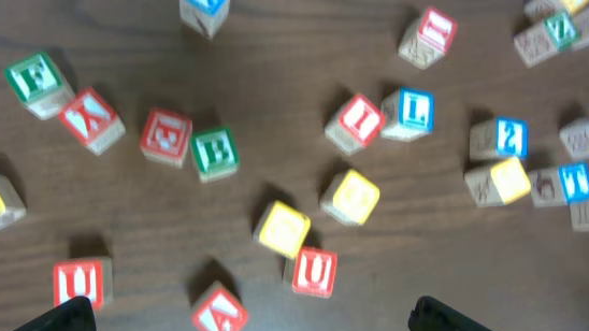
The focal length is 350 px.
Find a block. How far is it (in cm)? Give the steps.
Position in the image: (40, 86)
Edge pixels: (20, 98), (60, 72)
Size in the image = √((60 − 20)² + (98 − 72)²) = 48 px
Real size ≈ 3.2 cm
Depth = focal length × real size / size in the image = 350 × 3.2 / 48 = 23.3 cm
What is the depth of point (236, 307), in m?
0.24
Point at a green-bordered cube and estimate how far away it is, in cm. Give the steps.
Position in the image: (215, 150)
Edge pixels: (195, 159), (236, 148)
Size in the image = √((236 − 195)² + (159 − 148)²) = 42 px
Real size ≈ 3.1 cm
Depth = focal length × real size / size in the image = 350 × 3.1 / 42 = 25.8 cm
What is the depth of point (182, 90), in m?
0.28
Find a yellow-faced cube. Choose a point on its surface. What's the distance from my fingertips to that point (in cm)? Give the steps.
Where the fingertips would meet: at (246, 317), depth ≈ 9.5 cm
Yellow-faced cube: at (282, 230), depth ≈ 25.1 cm
Forward = object depth − fingertip depth = 25.1 − 9.5 = 15.6 cm
Right of the fingertips ≈ 2.4 cm
Down from the fingertips ≈ -0.8 cm
Straight-line distance = √(forward² + right² + down²) = √(15.6² + 2.4² + (-0.8)²) = 15.8 cm
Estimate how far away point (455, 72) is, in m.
0.32
